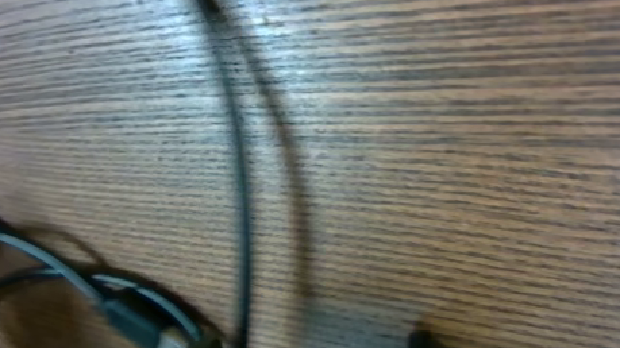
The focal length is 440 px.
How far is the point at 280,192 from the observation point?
100 millimetres

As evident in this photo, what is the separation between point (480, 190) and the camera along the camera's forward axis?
82 mm

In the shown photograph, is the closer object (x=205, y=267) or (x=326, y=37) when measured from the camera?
(x=326, y=37)

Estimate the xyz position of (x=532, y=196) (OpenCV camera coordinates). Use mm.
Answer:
(41, 4, 78)

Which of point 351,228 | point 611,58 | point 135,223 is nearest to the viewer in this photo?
point 611,58

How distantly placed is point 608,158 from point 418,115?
0.033m

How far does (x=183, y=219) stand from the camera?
0.114 meters

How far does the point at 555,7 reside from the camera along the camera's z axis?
7.1 cm

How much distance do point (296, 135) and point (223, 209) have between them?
0.028 metres

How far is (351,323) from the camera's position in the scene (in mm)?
100

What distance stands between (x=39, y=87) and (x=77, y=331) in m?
0.079

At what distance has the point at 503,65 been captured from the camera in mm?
76

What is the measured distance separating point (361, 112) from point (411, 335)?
5.0 cm

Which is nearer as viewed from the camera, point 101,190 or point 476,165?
point 476,165

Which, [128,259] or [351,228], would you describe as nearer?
[351,228]

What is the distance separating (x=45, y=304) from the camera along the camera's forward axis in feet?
0.484

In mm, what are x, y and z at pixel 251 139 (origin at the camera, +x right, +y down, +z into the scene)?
(-13, -8, 100)

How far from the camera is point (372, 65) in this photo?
8.5 centimetres

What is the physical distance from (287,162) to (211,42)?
31 mm

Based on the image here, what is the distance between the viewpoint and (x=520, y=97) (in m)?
0.076

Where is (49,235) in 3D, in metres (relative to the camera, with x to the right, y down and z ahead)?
(-0.082, 0.019, 0.138)

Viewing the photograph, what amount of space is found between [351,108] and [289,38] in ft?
0.064

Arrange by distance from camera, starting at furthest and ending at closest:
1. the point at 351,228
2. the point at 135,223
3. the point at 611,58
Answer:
the point at 135,223
the point at 351,228
the point at 611,58
